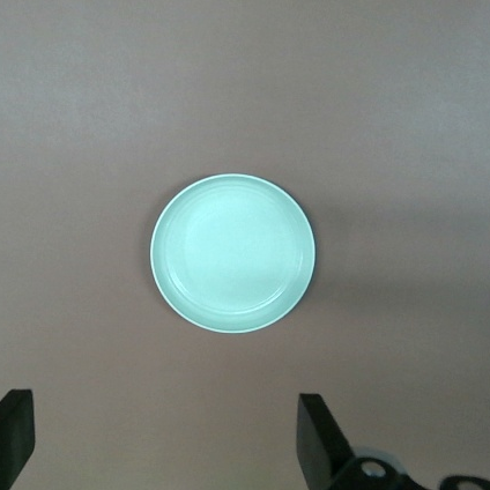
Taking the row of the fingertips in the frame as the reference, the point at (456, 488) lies below it.
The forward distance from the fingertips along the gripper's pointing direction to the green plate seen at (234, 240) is 40.1 centimetres.
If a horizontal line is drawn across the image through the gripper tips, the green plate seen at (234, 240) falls above it.
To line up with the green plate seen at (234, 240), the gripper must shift right.
